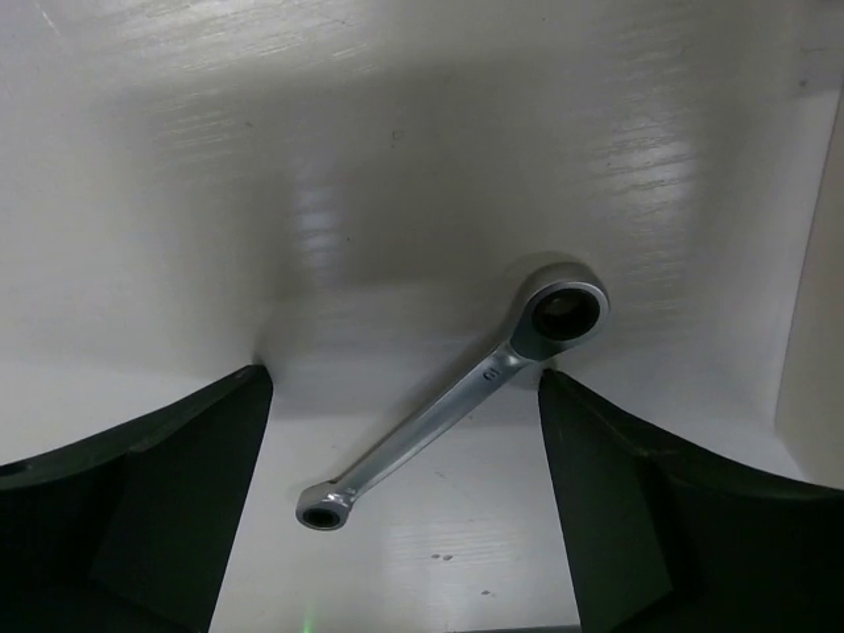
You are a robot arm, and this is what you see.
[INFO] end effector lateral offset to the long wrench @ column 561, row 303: 4.0 centimetres to the right.
